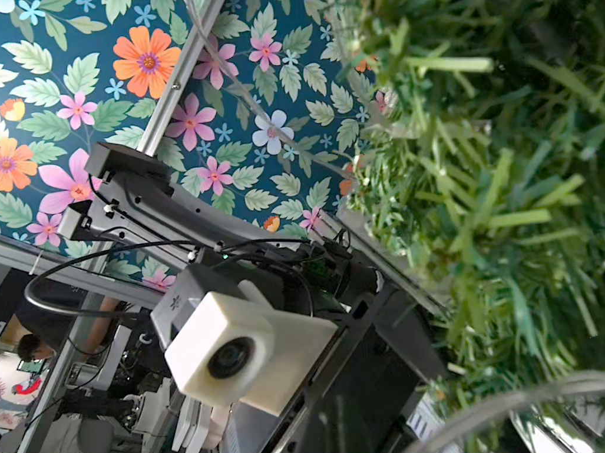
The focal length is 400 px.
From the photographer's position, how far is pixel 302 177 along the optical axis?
2.913ft

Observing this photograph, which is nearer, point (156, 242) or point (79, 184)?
point (156, 242)

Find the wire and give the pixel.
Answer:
(535, 399)

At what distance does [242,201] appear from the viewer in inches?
33.97

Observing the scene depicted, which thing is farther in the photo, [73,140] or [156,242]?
[73,140]

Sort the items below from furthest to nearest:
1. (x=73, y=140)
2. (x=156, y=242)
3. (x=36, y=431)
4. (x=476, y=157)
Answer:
(x=36, y=431) → (x=73, y=140) → (x=156, y=242) → (x=476, y=157)

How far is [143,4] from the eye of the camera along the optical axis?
2.262 ft

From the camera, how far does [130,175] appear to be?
411 mm

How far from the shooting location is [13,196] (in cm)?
72.5

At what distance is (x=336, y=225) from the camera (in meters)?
0.842

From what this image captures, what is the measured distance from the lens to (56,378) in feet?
2.727

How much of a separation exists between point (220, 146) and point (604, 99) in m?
0.769

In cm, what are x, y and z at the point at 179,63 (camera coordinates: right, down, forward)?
(-22.4, -28.3, 72.2)

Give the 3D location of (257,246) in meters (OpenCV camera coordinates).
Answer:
(-0.042, 0.016, 0.387)

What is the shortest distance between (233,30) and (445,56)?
761 mm

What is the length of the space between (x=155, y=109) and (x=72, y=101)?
5.35 inches

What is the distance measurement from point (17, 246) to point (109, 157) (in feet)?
1.604

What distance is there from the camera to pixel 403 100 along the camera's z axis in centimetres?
8.9
